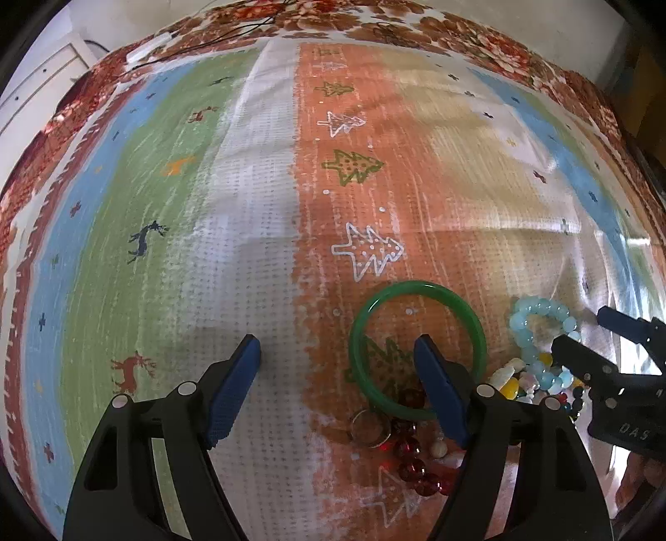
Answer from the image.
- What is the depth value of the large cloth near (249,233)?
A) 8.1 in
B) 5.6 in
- B
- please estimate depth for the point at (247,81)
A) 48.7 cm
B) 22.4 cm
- B
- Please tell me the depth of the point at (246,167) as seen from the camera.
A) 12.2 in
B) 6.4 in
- B
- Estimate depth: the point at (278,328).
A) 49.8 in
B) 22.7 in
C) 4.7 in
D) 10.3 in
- C
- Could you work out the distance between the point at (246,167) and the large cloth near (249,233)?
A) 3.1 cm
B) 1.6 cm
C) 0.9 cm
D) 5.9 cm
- D
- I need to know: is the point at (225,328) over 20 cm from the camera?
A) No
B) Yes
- A
